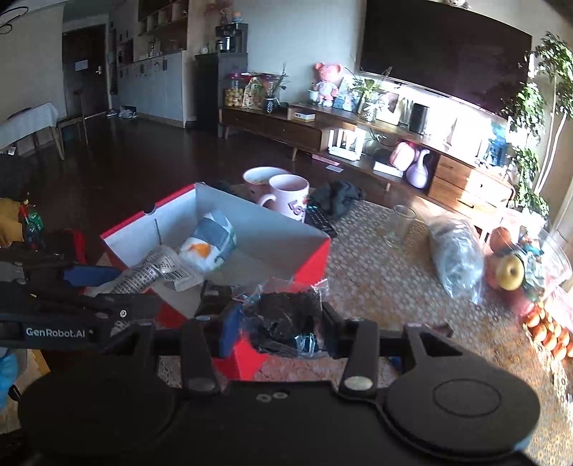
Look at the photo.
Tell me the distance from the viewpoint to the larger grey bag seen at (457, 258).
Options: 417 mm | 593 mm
417 mm
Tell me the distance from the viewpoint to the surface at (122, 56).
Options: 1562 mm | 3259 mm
3259 mm
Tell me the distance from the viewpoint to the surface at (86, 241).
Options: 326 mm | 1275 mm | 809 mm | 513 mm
1275 mm
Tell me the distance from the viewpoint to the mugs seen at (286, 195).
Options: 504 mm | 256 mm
504 mm
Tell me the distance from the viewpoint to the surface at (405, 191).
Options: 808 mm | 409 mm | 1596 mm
1596 mm
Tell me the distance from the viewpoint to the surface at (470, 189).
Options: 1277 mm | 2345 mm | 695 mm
1277 mm
